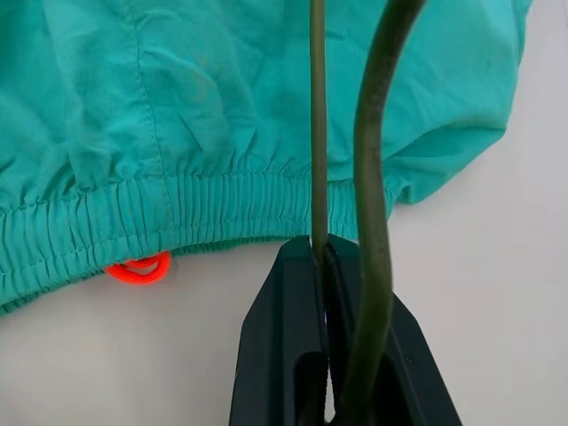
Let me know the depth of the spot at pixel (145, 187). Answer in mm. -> 106 millimetres
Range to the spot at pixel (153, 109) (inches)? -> 4.2 inches
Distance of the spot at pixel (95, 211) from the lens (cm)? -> 10.3 centimetres
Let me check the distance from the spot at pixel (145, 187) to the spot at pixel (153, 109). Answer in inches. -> 0.9 inches
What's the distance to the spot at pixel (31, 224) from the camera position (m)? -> 0.100 metres
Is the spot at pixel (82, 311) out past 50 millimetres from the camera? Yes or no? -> yes
